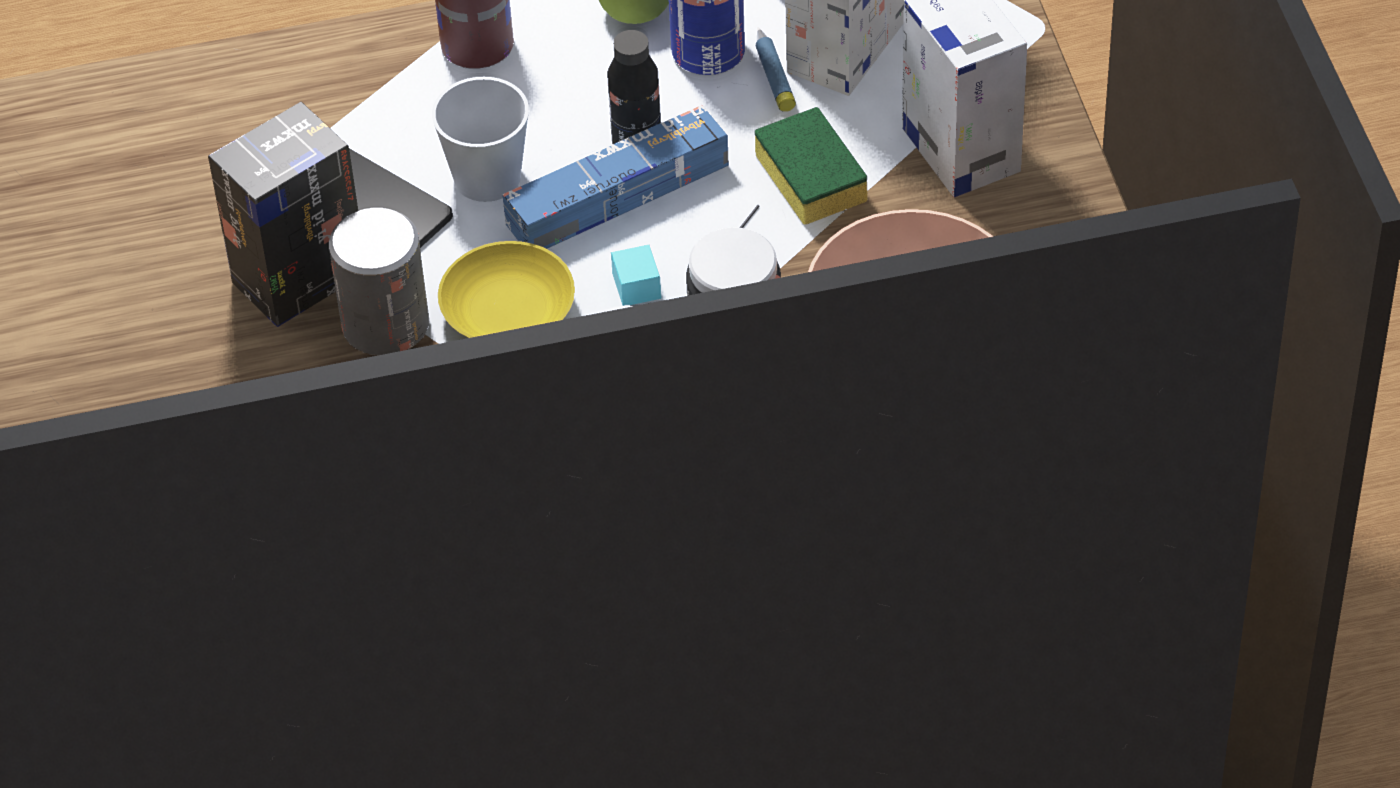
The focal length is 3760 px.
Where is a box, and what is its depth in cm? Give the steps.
Pixel: (283, 209)
Opposite edges: (221, 227), (356, 201)
Size in the image = sqrt((356 - 221)^2 + (227 - 201)^2) = 137 px
Actual size: about 11.5 cm
Depth = focal length * actual size / size in the image = 3760 * 11.5 / 137 = 315.6 cm
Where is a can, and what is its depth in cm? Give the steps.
Pixel: (379, 281)
Opposite edges: (335, 288), (423, 274)
Size in the image = sqrt((423 - 335)^2 + (288 - 274)^2) = 89 px
Actual size: about 7.3 cm
Depth = focal length * actual size / size in the image = 3760 * 7.3 / 89 = 308.4 cm
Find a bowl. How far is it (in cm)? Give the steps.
Pixel: (505, 288)
Opposite edges: (438, 298), (570, 273)
Size in the image = sqrt((570 - 438)^2 + (298 - 273)^2) = 134 px
Actual size: about 11.3 cm
Depth = focal length * actual size / size in the image = 3760 * 11.3 / 134 = 317.1 cm
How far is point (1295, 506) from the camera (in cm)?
335.4
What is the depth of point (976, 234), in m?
3.148
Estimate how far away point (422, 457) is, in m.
2.750
